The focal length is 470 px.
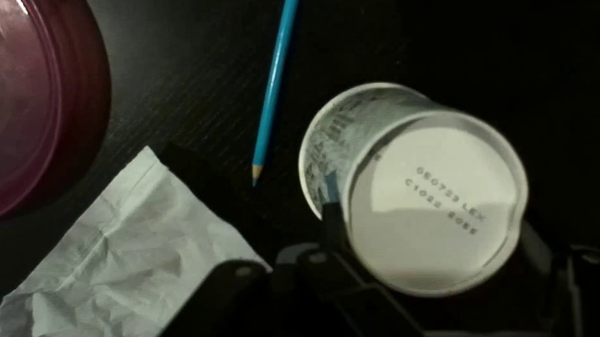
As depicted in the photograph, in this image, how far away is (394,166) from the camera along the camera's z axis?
5.88 inches

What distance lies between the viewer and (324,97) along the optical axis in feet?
0.897

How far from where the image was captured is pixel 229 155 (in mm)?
287

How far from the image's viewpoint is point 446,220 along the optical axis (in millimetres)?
151

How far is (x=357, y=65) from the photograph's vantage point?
0.266 meters

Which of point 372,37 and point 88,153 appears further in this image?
point 88,153

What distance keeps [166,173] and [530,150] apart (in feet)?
0.702

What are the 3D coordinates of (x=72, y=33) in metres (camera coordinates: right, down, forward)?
(-0.121, -0.072, 0.265)

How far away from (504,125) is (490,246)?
14.3 centimetres

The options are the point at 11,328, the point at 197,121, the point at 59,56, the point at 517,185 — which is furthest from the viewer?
the point at 11,328

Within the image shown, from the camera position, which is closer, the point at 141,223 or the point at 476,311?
the point at 141,223

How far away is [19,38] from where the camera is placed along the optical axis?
270 millimetres

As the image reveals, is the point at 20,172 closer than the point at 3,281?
Yes

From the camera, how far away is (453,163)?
14.9 cm

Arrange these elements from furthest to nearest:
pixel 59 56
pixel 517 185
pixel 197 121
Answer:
pixel 197 121 > pixel 59 56 > pixel 517 185

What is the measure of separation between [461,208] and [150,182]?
183 millimetres

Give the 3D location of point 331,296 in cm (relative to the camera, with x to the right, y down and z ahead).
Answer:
(0.7, 2.8, 10.0)

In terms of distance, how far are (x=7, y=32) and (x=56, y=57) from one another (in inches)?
1.57

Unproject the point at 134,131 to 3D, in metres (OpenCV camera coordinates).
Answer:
(-0.096, -0.021, 0.286)

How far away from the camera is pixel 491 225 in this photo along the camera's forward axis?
0.152 meters

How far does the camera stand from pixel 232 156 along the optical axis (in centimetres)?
28.7

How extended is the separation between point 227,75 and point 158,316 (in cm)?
15.7

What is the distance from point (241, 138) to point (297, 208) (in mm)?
55
